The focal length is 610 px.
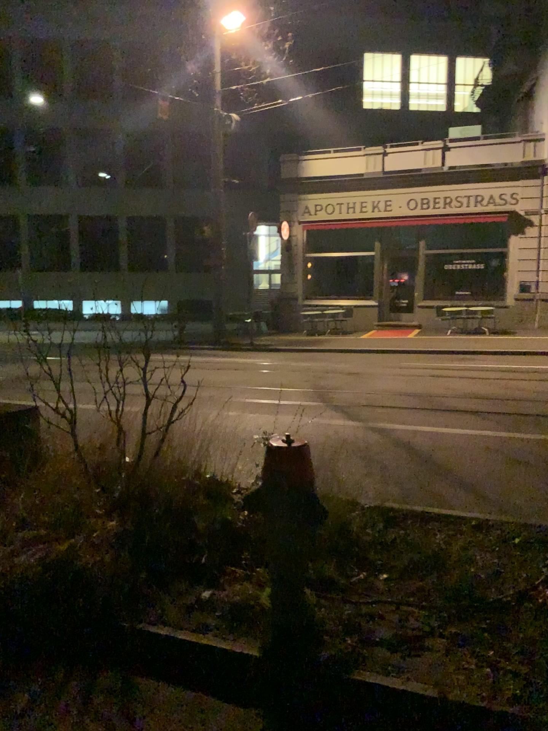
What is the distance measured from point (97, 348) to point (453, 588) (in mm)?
2293

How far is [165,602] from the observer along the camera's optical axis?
270 cm

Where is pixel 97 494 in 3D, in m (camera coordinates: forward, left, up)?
(3.44, 0.99, -0.77)

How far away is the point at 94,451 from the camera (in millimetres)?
3797

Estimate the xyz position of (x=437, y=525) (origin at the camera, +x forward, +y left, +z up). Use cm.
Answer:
(325, -87, -90)

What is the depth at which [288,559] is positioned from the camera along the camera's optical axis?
8.02ft

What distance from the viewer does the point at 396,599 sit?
2631mm

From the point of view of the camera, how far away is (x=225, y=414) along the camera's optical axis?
12.1ft

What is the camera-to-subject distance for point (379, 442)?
3516mm

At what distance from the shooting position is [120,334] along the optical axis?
3.48m

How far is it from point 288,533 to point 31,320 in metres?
1.85

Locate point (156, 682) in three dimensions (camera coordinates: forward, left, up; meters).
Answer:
(2.33, 0.44, -1.24)

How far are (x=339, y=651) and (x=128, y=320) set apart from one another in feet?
6.61

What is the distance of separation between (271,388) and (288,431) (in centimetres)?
28

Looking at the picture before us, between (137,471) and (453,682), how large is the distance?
2.05 metres

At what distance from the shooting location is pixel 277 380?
359 cm

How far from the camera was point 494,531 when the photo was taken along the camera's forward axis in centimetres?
314
